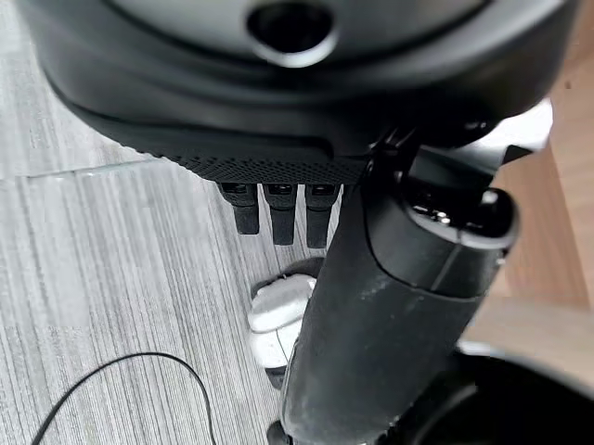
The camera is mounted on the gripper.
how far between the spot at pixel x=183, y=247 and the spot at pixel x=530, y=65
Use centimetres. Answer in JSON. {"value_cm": 61.8}
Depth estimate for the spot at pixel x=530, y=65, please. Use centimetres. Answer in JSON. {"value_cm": 4.5}
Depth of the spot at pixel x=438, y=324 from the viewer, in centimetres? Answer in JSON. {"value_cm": 6.1}
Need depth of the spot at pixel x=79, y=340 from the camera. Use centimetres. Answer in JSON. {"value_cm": 53.8}
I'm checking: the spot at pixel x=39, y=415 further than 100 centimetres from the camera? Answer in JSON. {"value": false}
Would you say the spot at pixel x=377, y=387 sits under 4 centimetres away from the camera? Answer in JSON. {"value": false}
